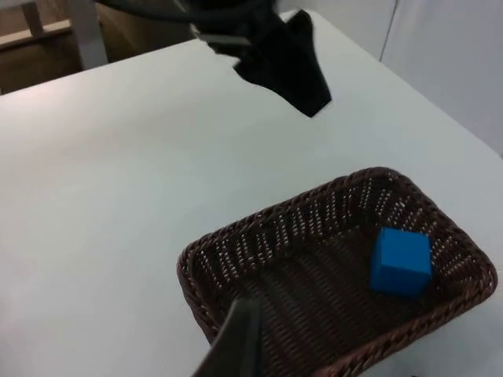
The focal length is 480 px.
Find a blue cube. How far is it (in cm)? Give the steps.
Location: (401, 261)
Edge pixels: (396, 294), (407, 232)
Apparent size = √((407 - 396)² + (294 - 232)²) = 63 px
Actual size ≈ 7.0 cm
Depth = focal length × actual size / apparent size = 480 × 7.0 / 63 = 53.3 cm
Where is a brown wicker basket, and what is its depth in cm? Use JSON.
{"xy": [236, 232], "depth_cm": 51.0}
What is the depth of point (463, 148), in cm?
70.7
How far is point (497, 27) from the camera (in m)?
0.627
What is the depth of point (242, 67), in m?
0.318
